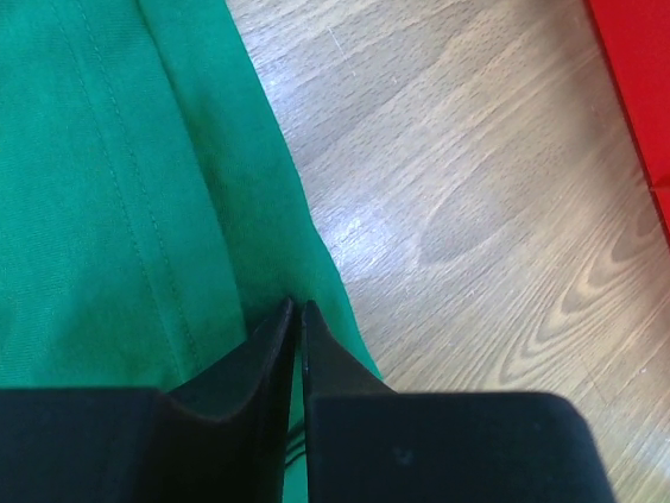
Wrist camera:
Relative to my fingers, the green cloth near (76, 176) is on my left.
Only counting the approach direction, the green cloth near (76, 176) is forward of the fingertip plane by 0.4 in.
